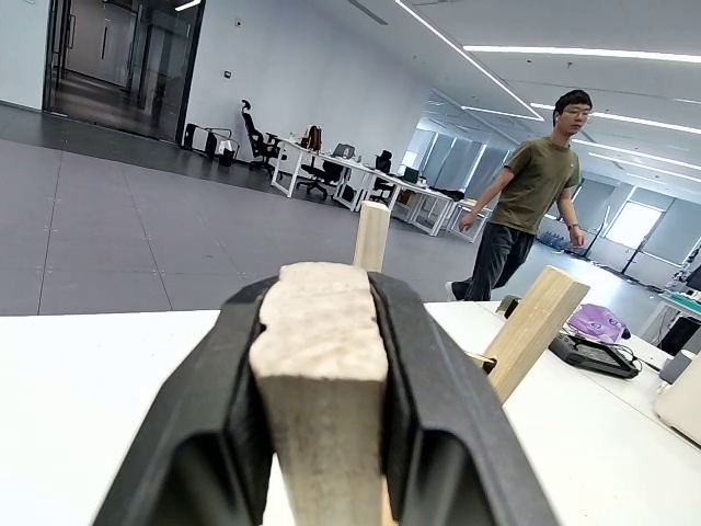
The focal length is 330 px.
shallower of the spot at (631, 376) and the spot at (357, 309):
the spot at (357, 309)
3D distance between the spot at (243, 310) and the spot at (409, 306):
3.5 cm
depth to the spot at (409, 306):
7.2 cm
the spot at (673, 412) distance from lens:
60.5 cm
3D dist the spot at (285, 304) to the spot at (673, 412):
85.1 cm
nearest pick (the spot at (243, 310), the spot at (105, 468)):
the spot at (243, 310)
